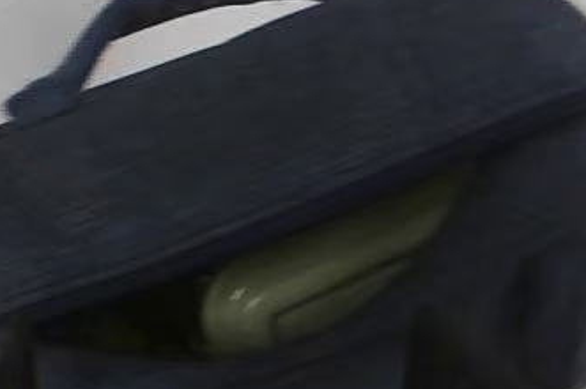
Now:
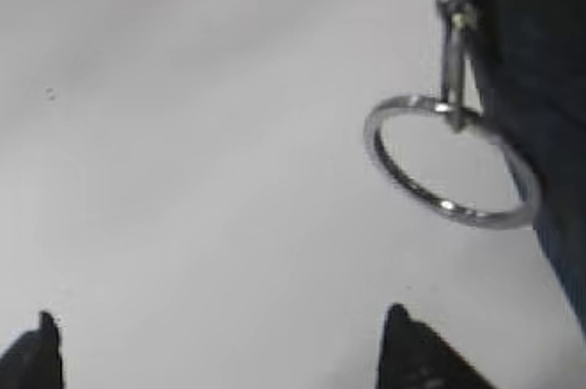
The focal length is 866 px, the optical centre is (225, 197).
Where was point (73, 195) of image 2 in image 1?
out of view
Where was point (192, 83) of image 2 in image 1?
out of view
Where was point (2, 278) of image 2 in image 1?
out of view
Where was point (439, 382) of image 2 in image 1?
on the gripper
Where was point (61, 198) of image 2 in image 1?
out of view
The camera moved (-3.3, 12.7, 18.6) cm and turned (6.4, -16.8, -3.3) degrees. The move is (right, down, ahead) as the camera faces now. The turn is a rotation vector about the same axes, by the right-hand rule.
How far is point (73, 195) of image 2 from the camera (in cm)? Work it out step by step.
Same point in image 1: out of view, so can't triangulate
Depth ≈ 25.9 cm
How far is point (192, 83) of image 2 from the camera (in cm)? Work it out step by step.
Same point in image 1: out of view, so can't triangulate
Depth ≈ 26.9 cm
